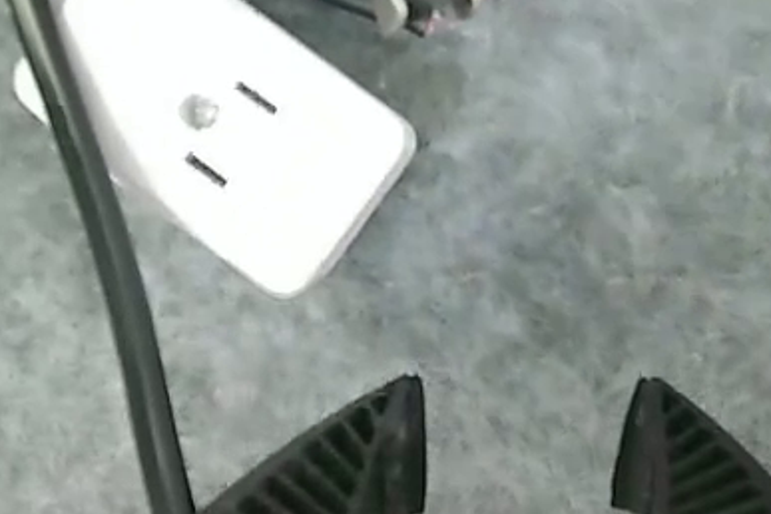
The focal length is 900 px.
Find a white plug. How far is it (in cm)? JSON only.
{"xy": [263, 150], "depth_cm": 12.4}
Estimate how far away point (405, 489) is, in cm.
11.5
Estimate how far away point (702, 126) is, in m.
0.15
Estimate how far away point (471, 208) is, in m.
0.15
